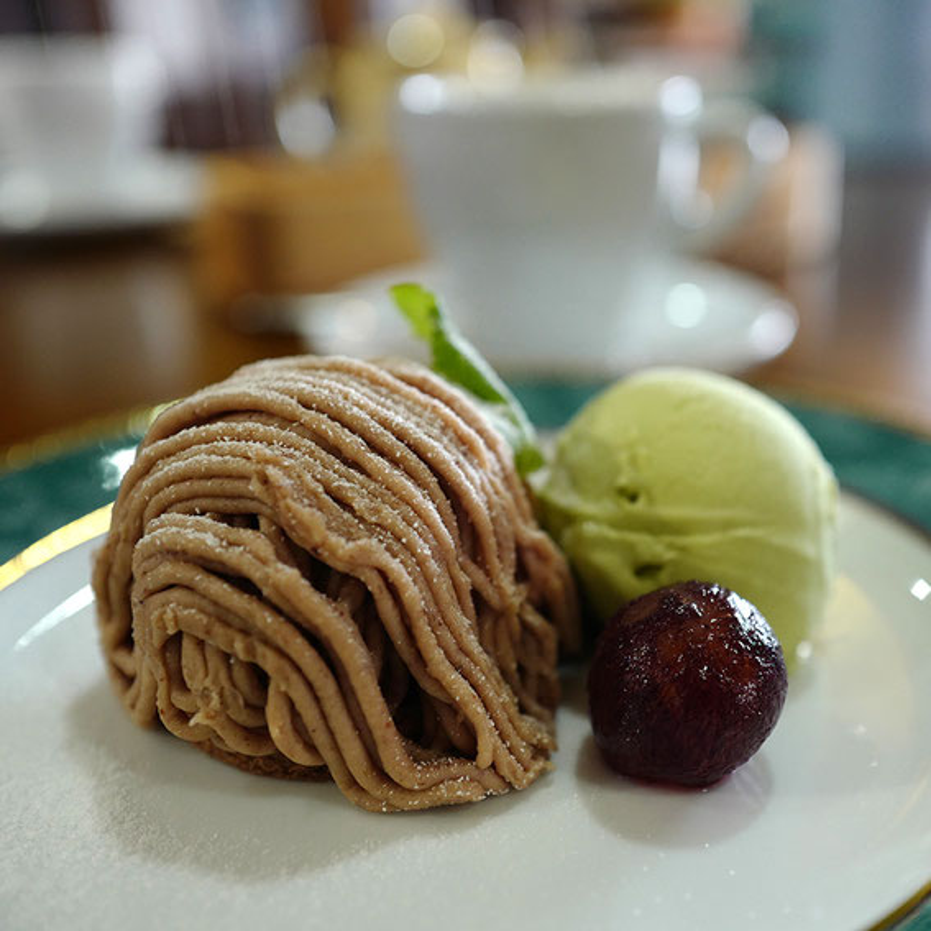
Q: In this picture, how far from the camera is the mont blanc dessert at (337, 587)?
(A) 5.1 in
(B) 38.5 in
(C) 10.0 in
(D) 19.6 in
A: (C)
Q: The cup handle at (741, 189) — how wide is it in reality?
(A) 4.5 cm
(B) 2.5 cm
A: (B)
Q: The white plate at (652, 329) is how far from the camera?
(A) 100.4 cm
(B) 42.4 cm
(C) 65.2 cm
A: (B)
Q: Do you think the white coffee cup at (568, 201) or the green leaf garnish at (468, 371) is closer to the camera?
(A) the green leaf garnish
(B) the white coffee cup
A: (A)
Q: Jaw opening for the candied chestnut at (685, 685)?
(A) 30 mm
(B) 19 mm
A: (A)
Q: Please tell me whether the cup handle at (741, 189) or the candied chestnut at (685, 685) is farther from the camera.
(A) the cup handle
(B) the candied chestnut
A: (A)
